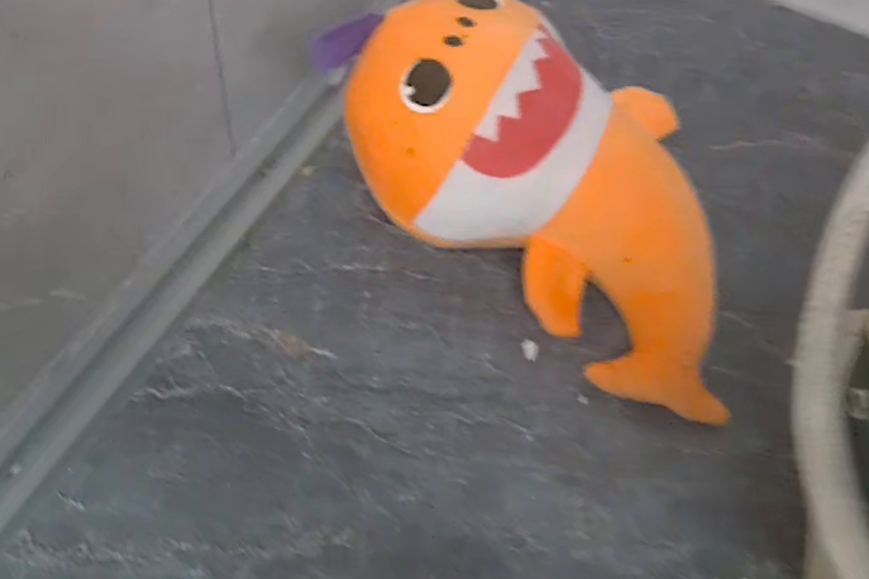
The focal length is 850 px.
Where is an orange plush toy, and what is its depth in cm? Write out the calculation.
Pixel: (504, 154)
Opposite edges: (360, 22), (715, 311)
Size in pixels = √((715 - 360)² + (311 - 22)²) = 458 px
Actual size ≈ 20.6 cm
Distance = focal length · actual size / size in pixels = 850 · 20.6 / 458 = 38.2 cm
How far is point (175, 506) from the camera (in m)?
0.35
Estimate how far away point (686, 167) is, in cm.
48.7
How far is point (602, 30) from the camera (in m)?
0.56
